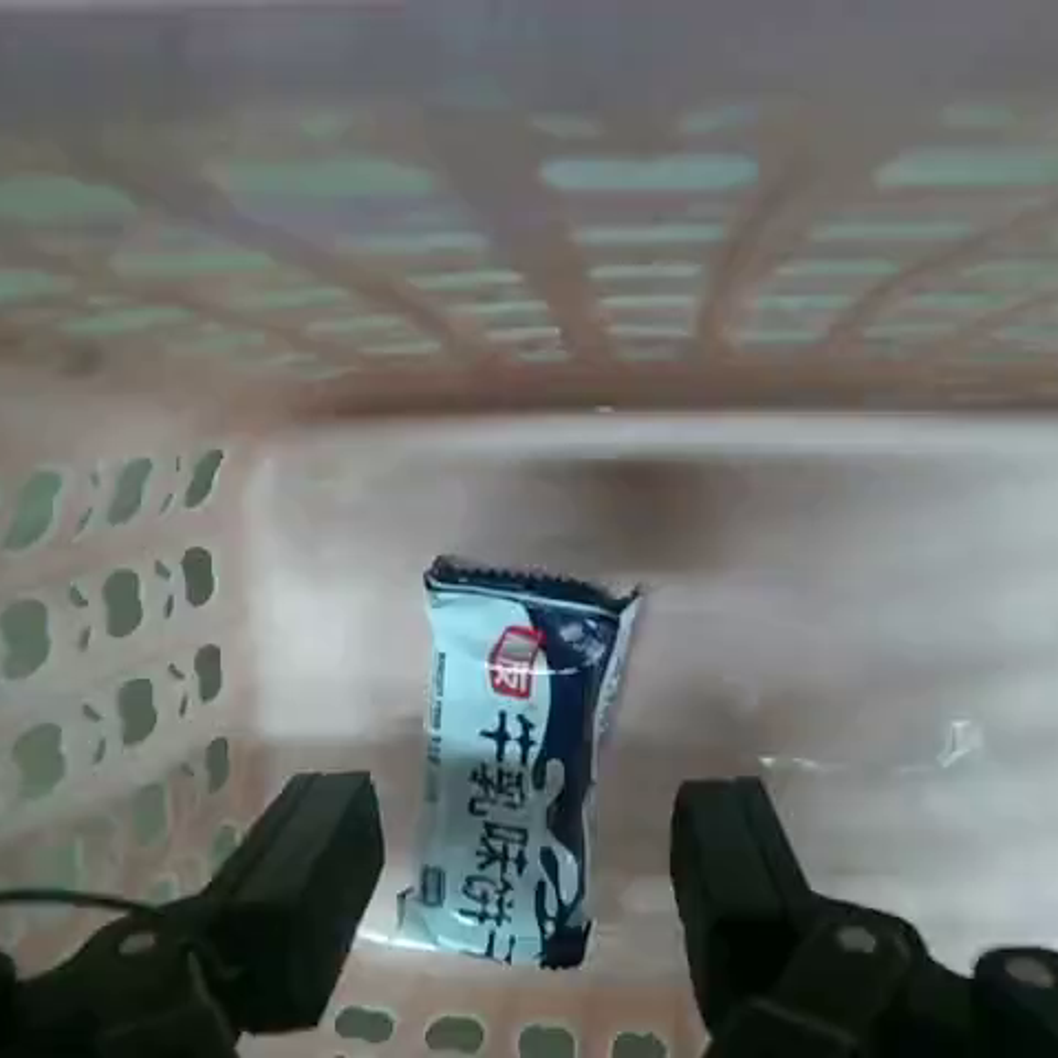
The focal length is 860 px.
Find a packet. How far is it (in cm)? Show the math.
Position in the image: (521, 752)
Opposite edges: (478, 954), (533, 575)
Span in pixels = √((533 − 478)² + (954 − 575)²) = 383 px
True span ≈ 8.8 cm
Depth = focal length × true span ÷ span in pixels = 860 × 8.8 ÷ 383 = 19.8 cm
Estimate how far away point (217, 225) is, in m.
0.07
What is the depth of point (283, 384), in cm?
17.5
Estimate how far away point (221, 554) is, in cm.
19.4
